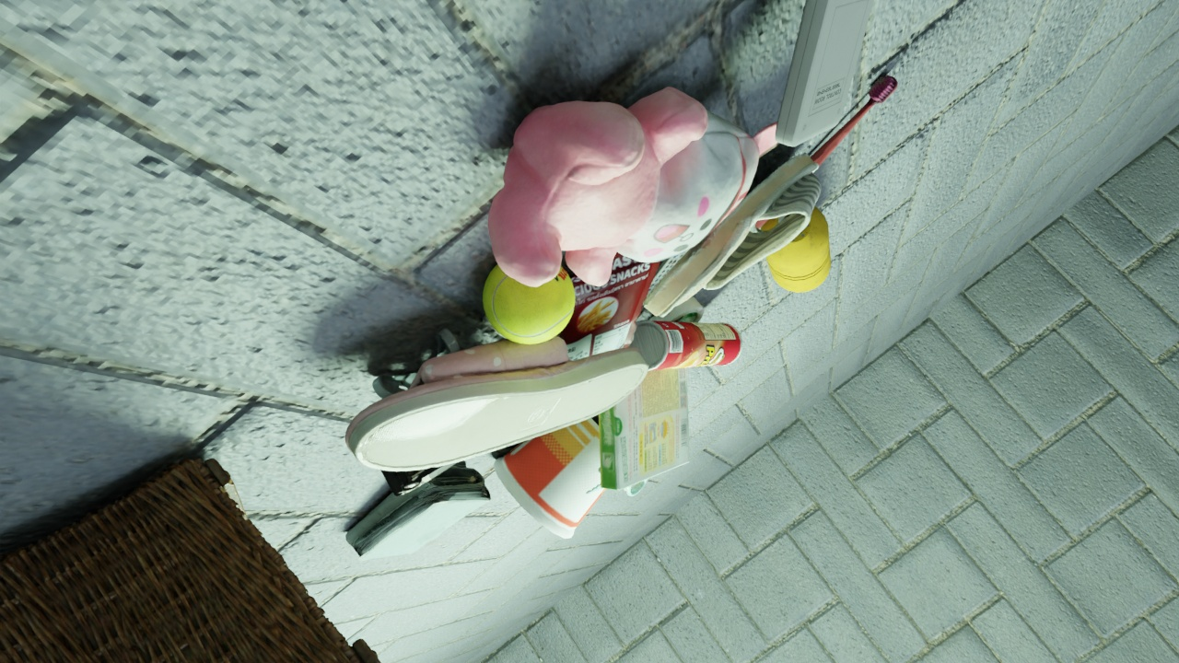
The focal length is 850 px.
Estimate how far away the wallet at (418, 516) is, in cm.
88.8
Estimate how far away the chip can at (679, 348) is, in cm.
92.0
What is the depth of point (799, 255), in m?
0.865
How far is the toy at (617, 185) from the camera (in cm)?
53.8
